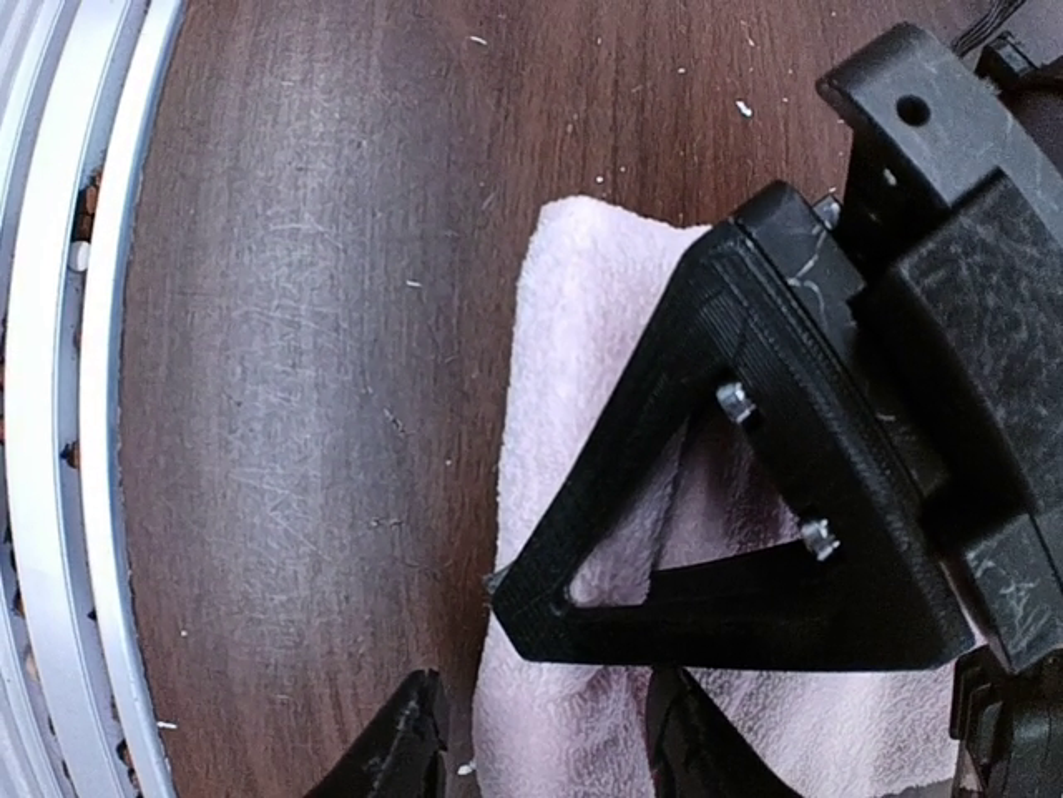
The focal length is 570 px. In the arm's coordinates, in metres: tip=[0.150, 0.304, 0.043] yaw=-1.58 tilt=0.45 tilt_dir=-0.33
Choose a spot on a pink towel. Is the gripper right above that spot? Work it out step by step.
Pink towel: at (555, 727)
Where the gripper would land: (526, 630)
Error right in the picture ≈ 0.004 m
Error up in the picture ≈ -0.018 m
Picture right, in the arm's axes = (cos(yaw), sin(yaw)) = (cos(-1.58), sin(-1.58)) = (-0.009, -1.000)
Picture up, in the arm's axes = (-sin(yaw), cos(yaw)) = (1.000, -0.009)
Move = error right · picture right + error up · picture up = 0.004 · (-0.009, -1.000) + (-0.018) · (1.000, -0.009) = (-0.018, -0.004) m
Target = tip + move = (0.150, 0.304) + (-0.018, -0.004) = (0.132, 0.300) m
Length of the move = √((-0.018)² + (-0.004)²) = 0.018 m
Lined up (within 0.02 m)? 0.018 < 0.02, so yes
